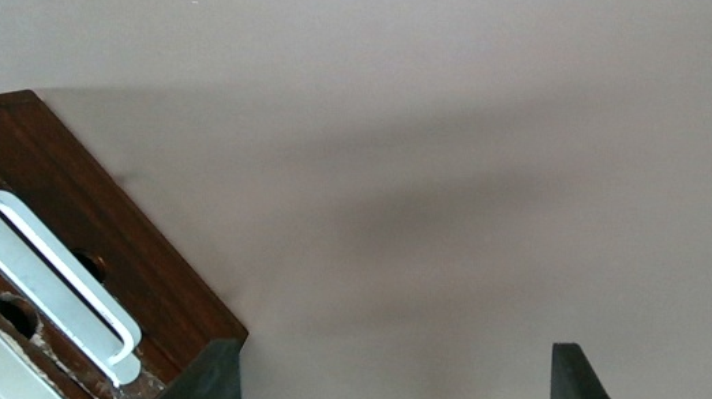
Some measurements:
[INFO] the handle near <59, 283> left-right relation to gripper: Left
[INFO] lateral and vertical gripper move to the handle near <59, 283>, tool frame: Left by 29.2 cm, down by 9.7 cm
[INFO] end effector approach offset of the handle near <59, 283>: 25.8 cm
